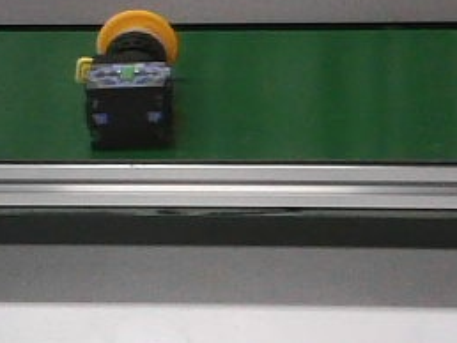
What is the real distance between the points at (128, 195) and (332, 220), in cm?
11.5
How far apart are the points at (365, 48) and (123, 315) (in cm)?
18.8
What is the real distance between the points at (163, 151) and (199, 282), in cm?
6.9
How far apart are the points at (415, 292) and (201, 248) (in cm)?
10.4
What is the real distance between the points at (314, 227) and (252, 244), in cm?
3.3
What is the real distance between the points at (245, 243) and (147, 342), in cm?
8.0
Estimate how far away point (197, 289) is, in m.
0.389
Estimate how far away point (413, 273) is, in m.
0.396
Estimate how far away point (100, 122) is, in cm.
36.5
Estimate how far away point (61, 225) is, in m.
0.437
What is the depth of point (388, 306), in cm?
37.5
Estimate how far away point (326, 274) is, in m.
0.397
